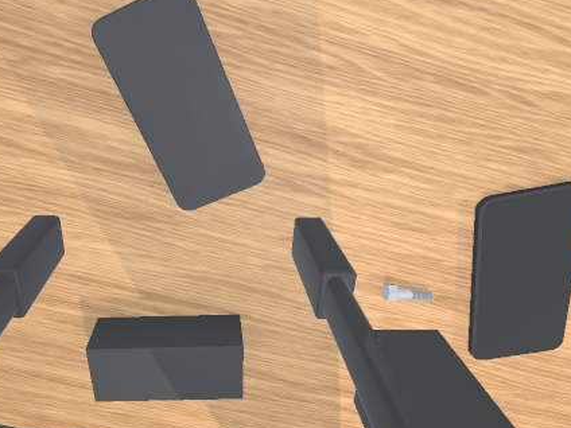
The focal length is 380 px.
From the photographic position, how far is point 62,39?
0.702ft

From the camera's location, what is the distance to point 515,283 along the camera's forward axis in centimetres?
35.4

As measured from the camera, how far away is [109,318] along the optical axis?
30.9cm

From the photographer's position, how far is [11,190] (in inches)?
9.76

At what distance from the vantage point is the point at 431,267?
34.4cm

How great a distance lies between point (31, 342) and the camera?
0.308 meters

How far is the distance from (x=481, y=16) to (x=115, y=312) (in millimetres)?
344

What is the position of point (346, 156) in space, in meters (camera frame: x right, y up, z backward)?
(0.041, 0.042, -0.288)

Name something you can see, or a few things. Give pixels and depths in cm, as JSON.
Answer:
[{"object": "bolt", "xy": [404, 294], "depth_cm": 33.9}, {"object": "box", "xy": [167, 358], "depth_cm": 29.3}, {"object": "phone", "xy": [179, 96], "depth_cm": 23.7}]

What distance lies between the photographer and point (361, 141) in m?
0.285

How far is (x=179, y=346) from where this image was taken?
0.956 feet

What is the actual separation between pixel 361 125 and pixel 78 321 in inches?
10.95

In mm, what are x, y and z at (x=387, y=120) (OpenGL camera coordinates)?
(68, 67, -281)
